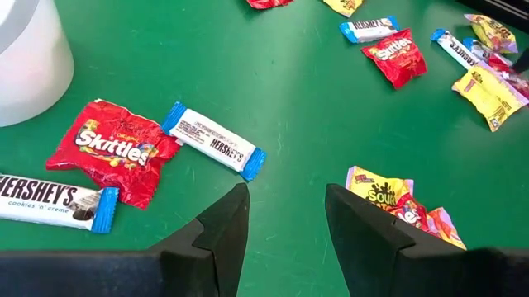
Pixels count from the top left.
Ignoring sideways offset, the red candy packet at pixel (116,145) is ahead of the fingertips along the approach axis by 107 mm.
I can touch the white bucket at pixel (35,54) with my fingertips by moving 163 mm to the left, 56 mm up and 89 mm forward.
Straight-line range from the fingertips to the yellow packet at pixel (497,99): 410 mm.
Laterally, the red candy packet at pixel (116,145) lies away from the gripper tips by 131 mm to the left.
